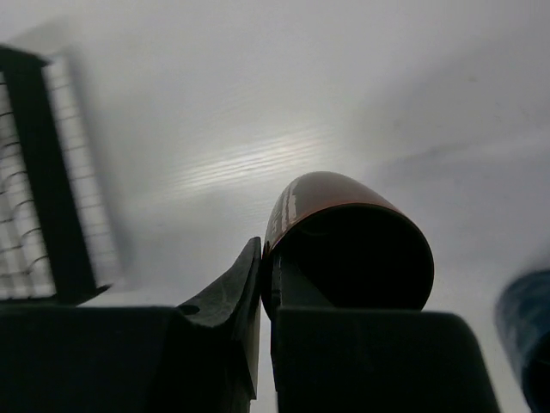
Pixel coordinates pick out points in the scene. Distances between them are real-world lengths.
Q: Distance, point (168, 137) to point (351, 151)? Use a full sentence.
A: Going straight from point (168, 137) to point (351, 151) covers 0.186 m.
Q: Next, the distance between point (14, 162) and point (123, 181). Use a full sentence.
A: Taking depth into account, point (14, 162) and point (123, 181) are 0.170 m apart.
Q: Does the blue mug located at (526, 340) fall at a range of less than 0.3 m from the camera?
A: Yes
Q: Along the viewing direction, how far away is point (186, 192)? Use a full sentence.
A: The camera sees point (186, 192) at a depth of 0.349 m.
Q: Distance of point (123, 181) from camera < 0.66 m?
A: Yes
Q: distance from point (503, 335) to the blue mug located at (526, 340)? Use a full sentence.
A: A string stretched from point (503, 335) to the blue mug located at (526, 340) would measure 0.057 m.
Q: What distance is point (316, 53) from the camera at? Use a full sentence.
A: In camera coordinates, point (316, 53) has a depth of 0.283 m.
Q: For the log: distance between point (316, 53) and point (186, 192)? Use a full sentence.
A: The Euclidean distance from point (316, 53) to point (186, 192) measures 0.184 m.
